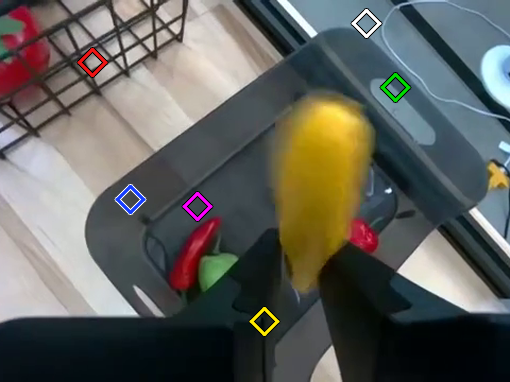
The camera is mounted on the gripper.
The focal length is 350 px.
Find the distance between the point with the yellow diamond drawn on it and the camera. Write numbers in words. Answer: sixty-six millimetres
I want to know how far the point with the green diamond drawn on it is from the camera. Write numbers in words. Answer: two hundred fifteen millimetres
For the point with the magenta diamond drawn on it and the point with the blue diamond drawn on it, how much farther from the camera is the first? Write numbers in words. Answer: sixty-five millimetres
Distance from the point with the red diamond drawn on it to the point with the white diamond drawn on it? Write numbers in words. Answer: one thousand three hundred fifty-nine millimetres
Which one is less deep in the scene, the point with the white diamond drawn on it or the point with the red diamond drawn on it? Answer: the point with the red diamond drawn on it
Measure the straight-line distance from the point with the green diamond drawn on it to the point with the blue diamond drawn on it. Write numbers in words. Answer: one hundred seventy-three millimetres
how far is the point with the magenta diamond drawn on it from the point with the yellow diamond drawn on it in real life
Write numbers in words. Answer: one hundred eighty-nine millimetres
